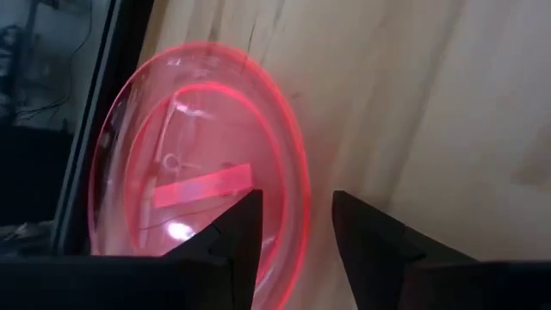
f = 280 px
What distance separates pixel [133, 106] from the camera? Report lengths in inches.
approx. 7.5 inches
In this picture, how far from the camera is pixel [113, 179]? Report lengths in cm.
approx. 19.2 centimeters
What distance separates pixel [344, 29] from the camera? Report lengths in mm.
approx. 120 millimeters
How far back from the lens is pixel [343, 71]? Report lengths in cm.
approx. 11.8 centimeters
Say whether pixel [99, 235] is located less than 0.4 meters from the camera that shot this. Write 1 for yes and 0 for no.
1
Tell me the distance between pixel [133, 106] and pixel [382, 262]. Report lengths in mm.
approx. 184 millimeters
